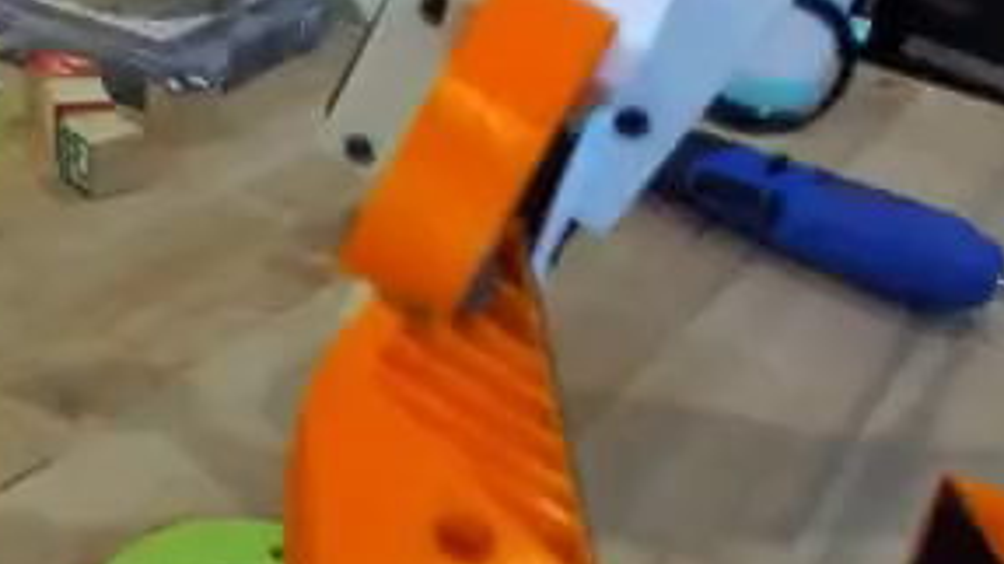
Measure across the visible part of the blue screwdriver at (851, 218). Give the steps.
Physical size ≈ 4.2 cm
Edge pixels: (833, 274), (862, 188)
Apparent size = √((862 − 833)² + (274 − 188)²) = 91 px
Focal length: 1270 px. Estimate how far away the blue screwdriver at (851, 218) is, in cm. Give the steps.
Distance = focal length × physical size ÷ apparent size = 1270 × 4.2 ÷ 91 = 58.6 cm
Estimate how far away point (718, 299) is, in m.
0.599
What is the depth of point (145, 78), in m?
0.680
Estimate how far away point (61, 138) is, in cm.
61.1
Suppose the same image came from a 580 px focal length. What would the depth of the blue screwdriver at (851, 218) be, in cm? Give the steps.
Distance = focal length × physical size ÷ apparent size = 580 × 4.2 ÷ 91 = 26.8 cm
